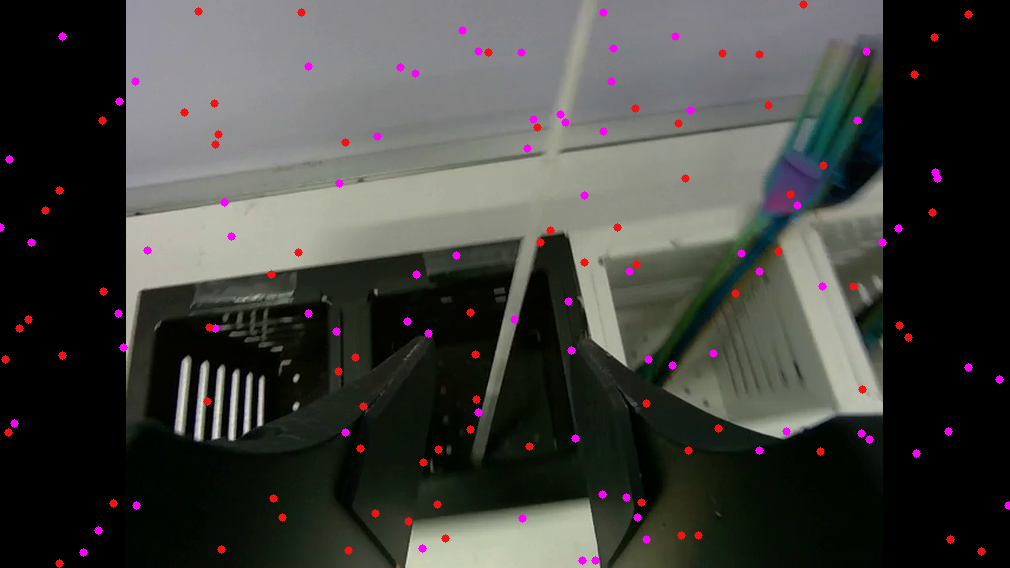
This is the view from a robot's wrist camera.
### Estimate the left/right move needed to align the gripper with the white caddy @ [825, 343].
right: 0.125 m

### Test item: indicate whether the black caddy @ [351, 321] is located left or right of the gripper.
left

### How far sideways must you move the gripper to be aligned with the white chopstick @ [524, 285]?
right: 0.010 m

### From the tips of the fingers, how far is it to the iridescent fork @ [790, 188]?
0.128 m

